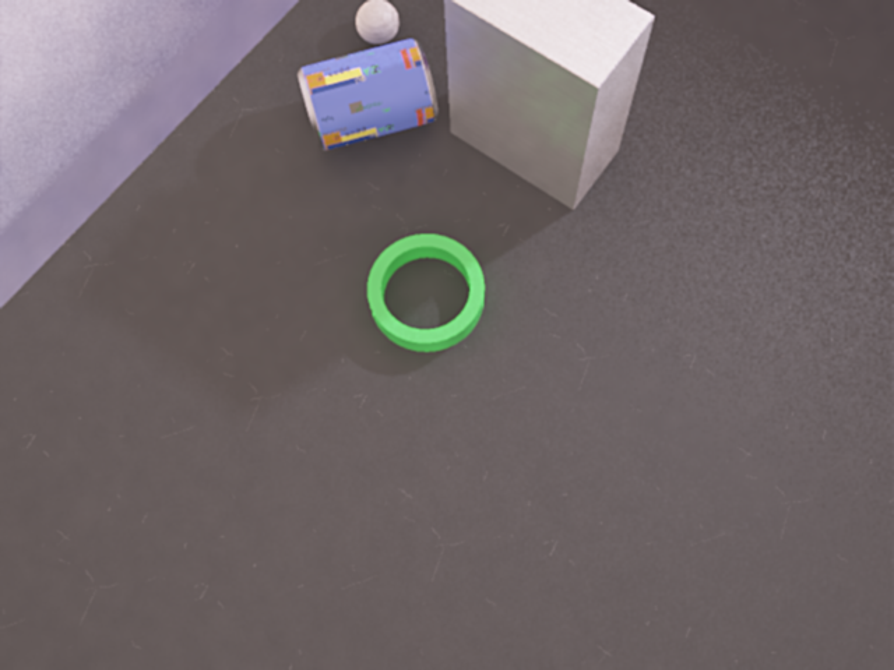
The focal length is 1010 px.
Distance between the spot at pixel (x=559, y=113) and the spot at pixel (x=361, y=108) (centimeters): 18.6 centimetres
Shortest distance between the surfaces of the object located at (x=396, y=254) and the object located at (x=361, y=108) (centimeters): 10.1 centimetres
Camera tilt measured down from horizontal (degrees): 72 degrees
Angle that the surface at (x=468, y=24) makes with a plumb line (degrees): 0 degrees
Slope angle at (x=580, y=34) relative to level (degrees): 0 degrees
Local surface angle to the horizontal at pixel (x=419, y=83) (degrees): 34 degrees
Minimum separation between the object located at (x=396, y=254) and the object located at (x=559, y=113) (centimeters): 9.3 centimetres
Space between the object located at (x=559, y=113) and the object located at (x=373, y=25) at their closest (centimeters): 9.8 centimetres
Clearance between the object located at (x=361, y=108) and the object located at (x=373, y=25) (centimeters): 2.9 centimetres
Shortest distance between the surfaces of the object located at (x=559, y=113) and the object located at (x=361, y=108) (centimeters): 1.1 centimetres
